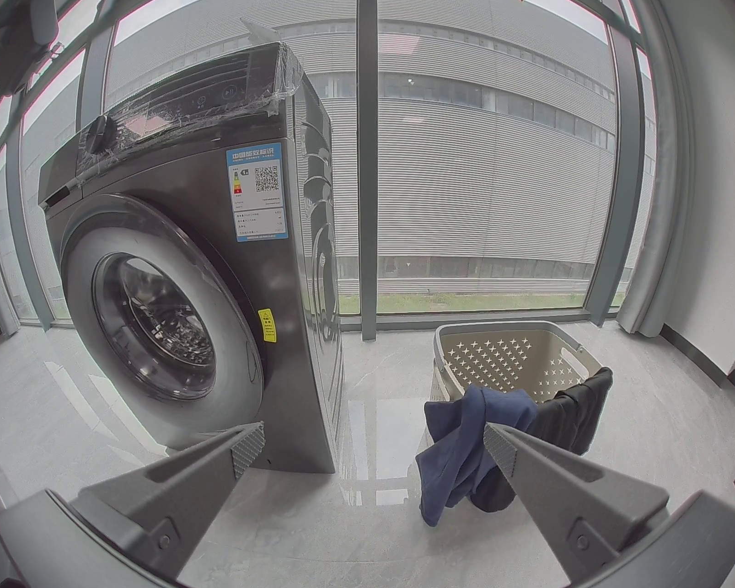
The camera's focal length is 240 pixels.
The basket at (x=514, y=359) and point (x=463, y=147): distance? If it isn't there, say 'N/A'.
88.8 cm
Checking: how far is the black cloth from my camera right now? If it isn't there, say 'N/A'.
33.6 cm
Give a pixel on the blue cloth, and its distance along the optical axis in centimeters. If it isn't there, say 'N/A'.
(x=463, y=450), 32.6 cm
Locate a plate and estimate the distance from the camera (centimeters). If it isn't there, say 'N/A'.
N/A
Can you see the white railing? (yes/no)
no
